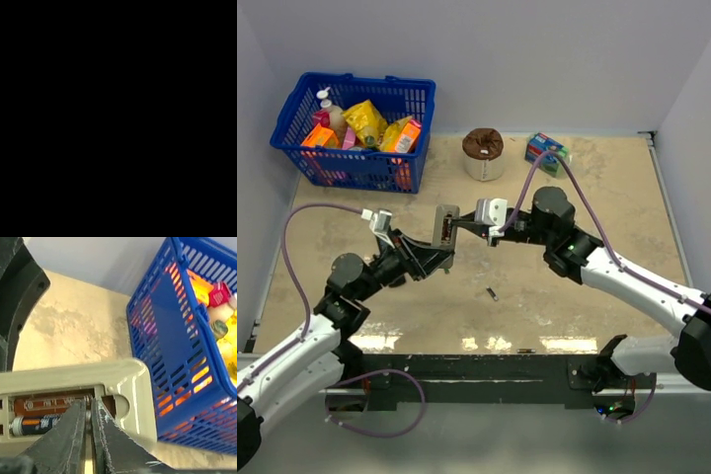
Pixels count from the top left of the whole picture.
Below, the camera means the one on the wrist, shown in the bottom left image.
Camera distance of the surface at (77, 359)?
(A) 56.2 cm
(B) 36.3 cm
A
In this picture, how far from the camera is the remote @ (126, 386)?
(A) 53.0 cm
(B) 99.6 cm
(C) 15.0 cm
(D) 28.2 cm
C
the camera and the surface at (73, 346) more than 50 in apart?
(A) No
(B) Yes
A
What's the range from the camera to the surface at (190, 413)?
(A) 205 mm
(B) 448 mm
B
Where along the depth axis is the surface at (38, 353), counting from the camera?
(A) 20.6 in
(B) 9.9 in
A
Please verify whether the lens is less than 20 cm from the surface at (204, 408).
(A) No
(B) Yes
A
